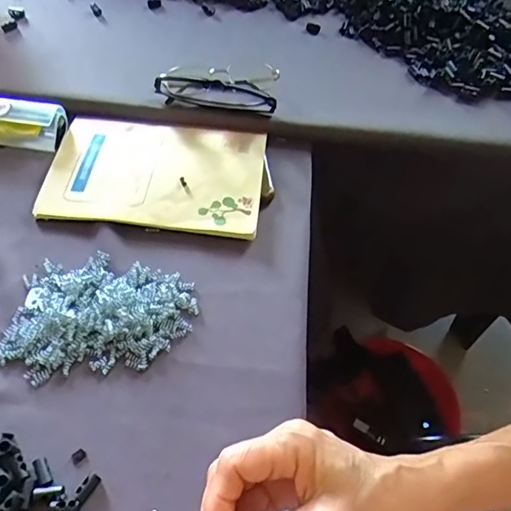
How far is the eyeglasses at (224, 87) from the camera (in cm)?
53.5
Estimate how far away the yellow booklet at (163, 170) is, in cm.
48.3
